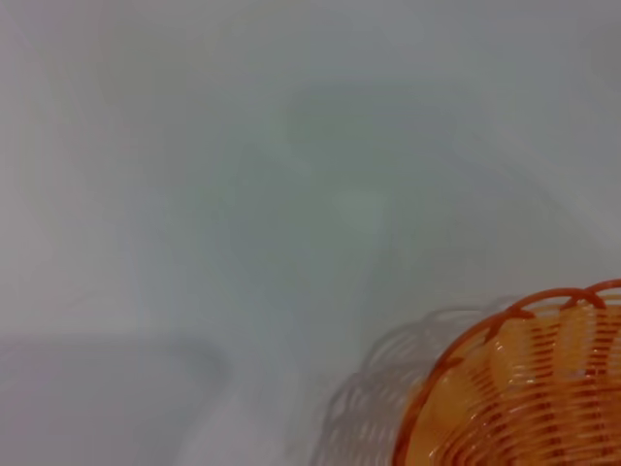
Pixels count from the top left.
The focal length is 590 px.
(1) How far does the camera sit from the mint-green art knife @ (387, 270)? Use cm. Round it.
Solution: Can't see any mint-green art knife
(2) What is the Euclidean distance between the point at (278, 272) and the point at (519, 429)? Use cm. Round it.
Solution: 11
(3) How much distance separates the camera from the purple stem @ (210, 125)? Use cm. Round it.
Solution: No purple stem in view
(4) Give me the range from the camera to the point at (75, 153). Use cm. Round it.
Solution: 25
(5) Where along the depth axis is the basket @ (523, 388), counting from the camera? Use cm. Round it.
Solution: 23
